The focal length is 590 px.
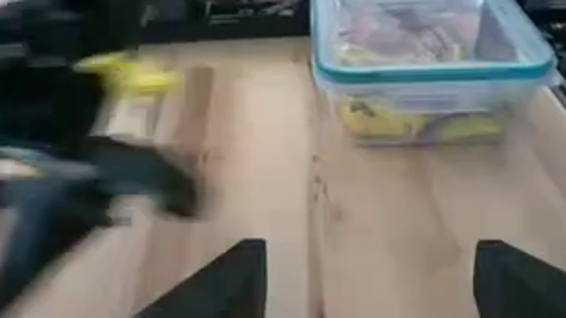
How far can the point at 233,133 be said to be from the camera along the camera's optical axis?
0.512 metres

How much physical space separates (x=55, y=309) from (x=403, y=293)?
213mm

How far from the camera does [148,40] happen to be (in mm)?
663

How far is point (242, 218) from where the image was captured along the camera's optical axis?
0.421 m

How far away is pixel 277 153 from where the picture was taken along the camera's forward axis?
483 millimetres

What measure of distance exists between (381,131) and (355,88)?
2.20 inches

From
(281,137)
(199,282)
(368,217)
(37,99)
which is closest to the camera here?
(199,282)

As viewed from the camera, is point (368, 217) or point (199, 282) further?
point (368, 217)

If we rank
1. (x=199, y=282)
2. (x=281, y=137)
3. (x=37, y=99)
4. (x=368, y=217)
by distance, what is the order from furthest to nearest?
(x=281, y=137)
(x=368, y=217)
(x=37, y=99)
(x=199, y=282)

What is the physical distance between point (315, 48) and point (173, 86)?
181 millimetres

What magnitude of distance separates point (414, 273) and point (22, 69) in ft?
0.822

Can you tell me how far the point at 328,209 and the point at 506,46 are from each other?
0.203m

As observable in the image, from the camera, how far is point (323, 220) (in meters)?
0.416

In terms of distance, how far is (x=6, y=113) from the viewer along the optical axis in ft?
0.884

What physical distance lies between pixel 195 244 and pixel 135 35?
158mm

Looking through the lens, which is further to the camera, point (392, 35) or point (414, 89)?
point (392, 35)

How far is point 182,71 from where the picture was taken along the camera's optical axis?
1.995ft

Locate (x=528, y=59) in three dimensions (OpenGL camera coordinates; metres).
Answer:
(0.182, 0.074, -0.425)

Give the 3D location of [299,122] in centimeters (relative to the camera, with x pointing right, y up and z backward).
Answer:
(1.5, 3.2, -51.9)

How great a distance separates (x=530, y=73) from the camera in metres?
0.415

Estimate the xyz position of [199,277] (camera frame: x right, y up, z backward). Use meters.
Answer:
(-0.012, -0.017, -0.087)

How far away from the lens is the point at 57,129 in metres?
0.271
